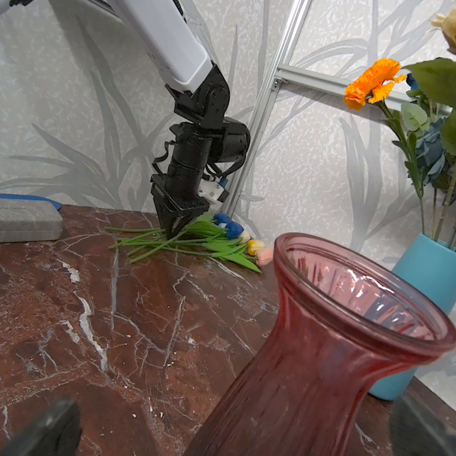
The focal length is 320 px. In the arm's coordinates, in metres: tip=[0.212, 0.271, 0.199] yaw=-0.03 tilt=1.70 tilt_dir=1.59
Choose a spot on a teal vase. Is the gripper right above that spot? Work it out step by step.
Teal vase: pixel (431, 267)
Spot straight below the gripper: below the image
Gap right in the image ≈ 0.272 m
Gap up in the image ≈ 0.286 m
Image right, in the arm's axes = (cos(yaw), sin(yaw)) = (cos(-0.03), sin(-0.03)) = (1.000, -0.030)
Image up, in the arm's axes = (-sin(yaw), cos(yaw)) = (0.030, 1.000)
Move = gap right * image right + gap up * image up = 0.272 * (1.000, -0.030) + 0.286 * (0.030, 1.000) = (0.281, 0.278) m
Target = tip + move = (0.212, 0.271) + (0.281, 0.278) = (0.493, 0.549) m
Distance to move = sqrt(0.281^2 + 0.278^2) = 0.395 m
Lined up (within 0.02 m)? 0.395 >= 0.02, so no
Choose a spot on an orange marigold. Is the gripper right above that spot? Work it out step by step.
Orange marigold: pixel (381, 72)
Spot straight below the gripper: below the image
Gap right in the image ≈ 0.140 m
Gap up in the image ≈ 0.367 m
Image right, in the arm's axes = (cos(yaw), sin(yaw)) = (cos(-0.03), sin(-0.03)) = (1.000, -0.030)
Image up, in the arm's axes = (-sin(yaw), cos(yaw)) = (0.030, 1.000)
Move = gap right * image right + gap up * image up = 0.140 * (1.000, -0.030) + 0.367 * (0.030, 1.000) = (0.151, 0.363) m
Target = tip + move = (0.212, 0.271) + (0.151, 0.363) = (0.363, 0.634) m
Distance to move = sqrt(0.151^2 + 0.363^2) = 0.393 m
Lined up (within 0.02 m)? 0.393 >= 0.02, so no
